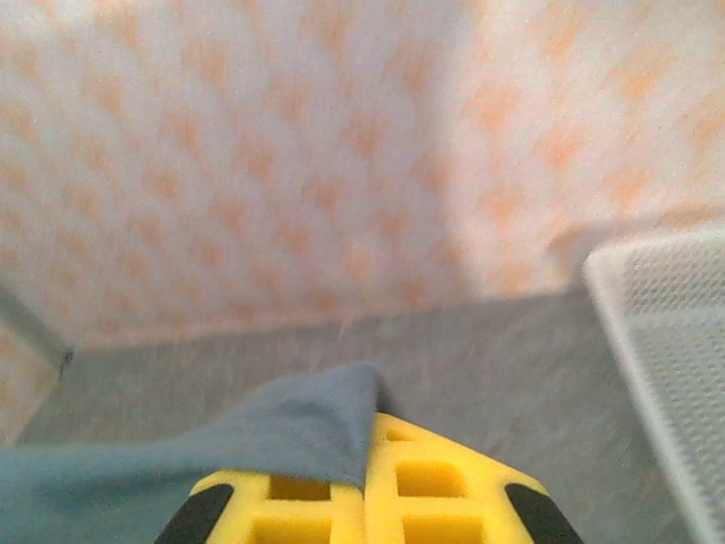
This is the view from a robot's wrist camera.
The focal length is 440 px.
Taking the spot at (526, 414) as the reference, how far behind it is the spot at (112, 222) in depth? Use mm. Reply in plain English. The spot at (112, 222) sits deeper in the scene than the spot at (526, 414), by 145 mm.
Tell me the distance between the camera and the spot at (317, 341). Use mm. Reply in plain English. Measured from the camera, the spot at (317, 341) is 682 mm away.
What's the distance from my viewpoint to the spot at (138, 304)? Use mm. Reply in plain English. The picture puts the spot at (138, 304) at a depth of 759 mm.
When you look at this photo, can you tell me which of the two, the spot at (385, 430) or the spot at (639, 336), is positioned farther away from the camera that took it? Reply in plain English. Of the spot at (385, 430) and the spot at (639, 336), the camera is farther from the spot at (639, 336).
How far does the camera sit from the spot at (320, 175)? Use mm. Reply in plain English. The range from the camera to the spot at (320, 175) is 551 mm.
